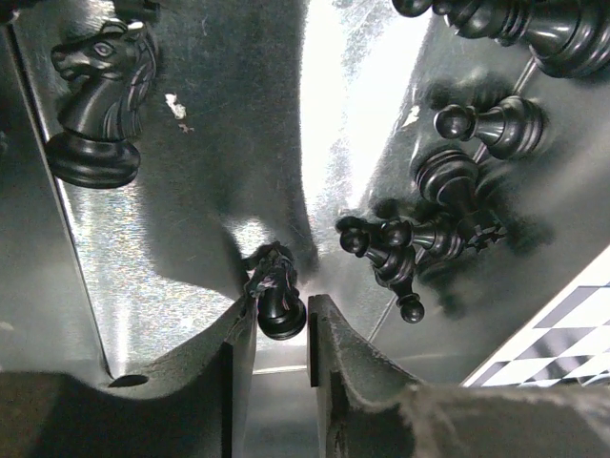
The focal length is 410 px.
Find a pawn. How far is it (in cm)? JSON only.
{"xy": [506, 128], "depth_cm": 9.9}
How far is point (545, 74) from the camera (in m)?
0.096
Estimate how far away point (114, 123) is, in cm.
8.0
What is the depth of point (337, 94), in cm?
9.7
